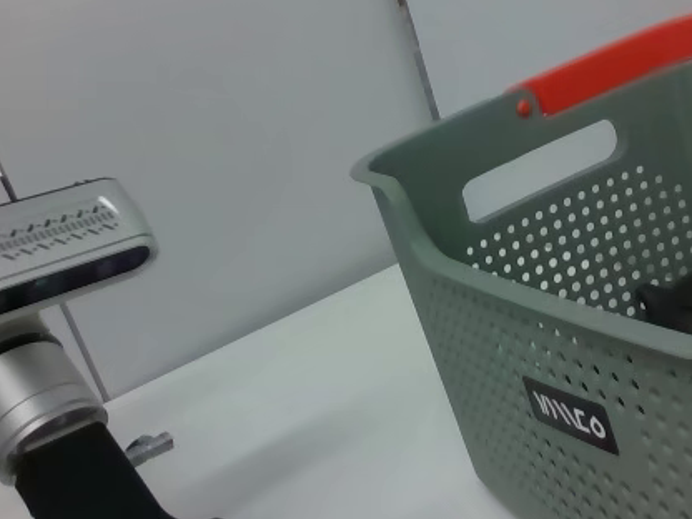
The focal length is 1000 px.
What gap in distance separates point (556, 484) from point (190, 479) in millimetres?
314

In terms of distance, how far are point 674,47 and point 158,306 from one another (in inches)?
19.47

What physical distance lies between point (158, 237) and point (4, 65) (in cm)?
18.9

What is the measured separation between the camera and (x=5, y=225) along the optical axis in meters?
0.458

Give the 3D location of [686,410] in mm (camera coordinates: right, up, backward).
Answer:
(112, -50, -336)

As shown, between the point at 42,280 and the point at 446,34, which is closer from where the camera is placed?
the point at 42,280

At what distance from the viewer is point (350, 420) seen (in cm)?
69.3

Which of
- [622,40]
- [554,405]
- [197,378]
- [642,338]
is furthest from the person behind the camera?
[197,378]

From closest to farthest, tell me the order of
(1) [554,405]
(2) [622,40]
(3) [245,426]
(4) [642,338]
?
(4) [642,338]
(1) [554,405]
(2) [622,40]
(3) [245,426]

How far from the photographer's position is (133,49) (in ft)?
2.778

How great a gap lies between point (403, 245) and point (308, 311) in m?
0.431

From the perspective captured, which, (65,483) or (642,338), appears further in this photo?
(65,483)

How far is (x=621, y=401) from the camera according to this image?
0.369 metres

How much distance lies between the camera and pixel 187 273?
0.898 m

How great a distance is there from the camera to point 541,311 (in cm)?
37.7

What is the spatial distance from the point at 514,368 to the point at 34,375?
0.736 ft

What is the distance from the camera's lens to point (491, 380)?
1.535 ft

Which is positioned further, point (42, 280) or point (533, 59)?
point (533, 59)

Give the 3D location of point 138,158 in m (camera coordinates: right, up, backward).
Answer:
(-0.178, 0.087, -0.864)

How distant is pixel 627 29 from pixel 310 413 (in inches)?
13.72

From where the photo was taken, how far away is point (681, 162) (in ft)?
2.023

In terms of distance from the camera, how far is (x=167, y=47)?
857 millimetres

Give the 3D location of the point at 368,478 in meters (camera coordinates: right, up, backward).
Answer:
(0.014, -0.134, -0.616)
